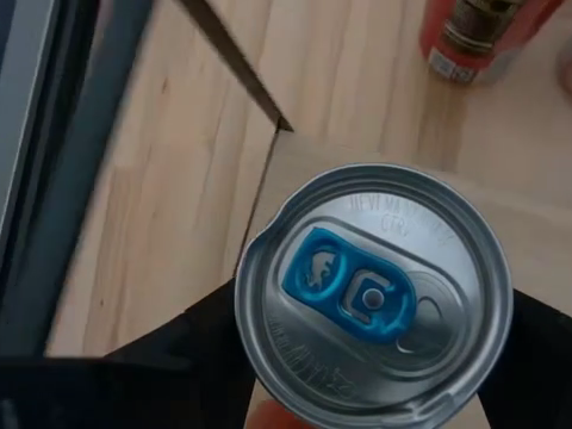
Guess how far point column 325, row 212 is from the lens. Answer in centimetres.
That's 8.2 cm.
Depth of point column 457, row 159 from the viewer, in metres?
Maybe 0.242 m.
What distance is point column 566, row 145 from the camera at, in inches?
About 9.0 in from the camera.
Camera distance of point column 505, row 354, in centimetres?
7.2 cm from the camera.
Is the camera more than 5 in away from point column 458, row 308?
no
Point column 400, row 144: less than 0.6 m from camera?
yes
